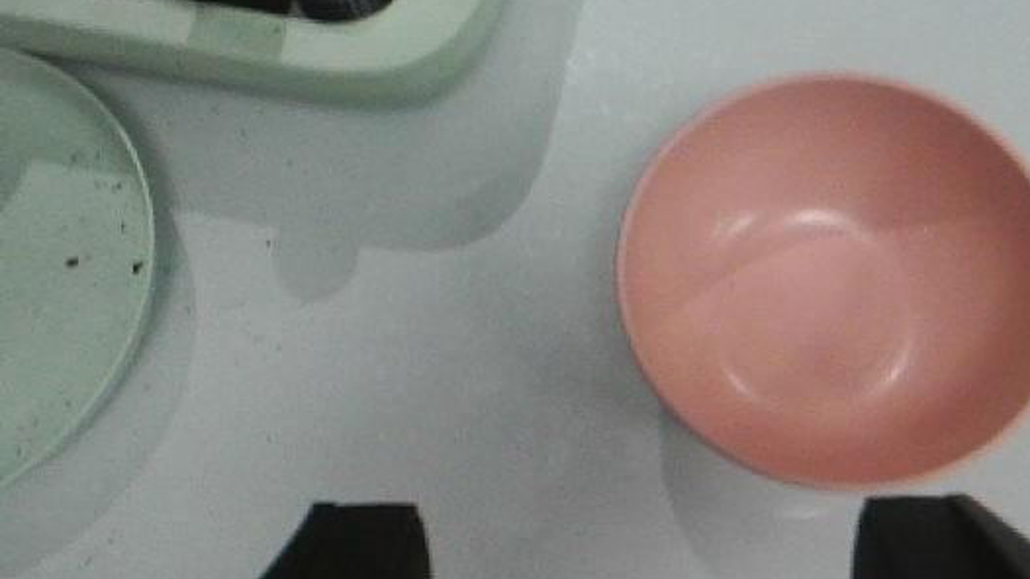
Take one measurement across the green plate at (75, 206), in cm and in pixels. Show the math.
Physical size ≈ 12.7 cm
Edge pixels: (77, 83), (77, 429)
Size in pixels = 429 − 83 = 346 px
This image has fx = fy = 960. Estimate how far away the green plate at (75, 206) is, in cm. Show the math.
Depth = focal length × physical size ÷ size in pixels = 960 × 12.7 ÷ 346 = 35.2 cm
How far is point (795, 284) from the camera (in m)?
0.34
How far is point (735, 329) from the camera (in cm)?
33.6
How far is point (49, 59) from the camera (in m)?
0.37
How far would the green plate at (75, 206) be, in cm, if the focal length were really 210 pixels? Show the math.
Depth = focal length × physical size ÷ size in pixels = 210 × 12.7 ÷ 346 = 7.7 cm
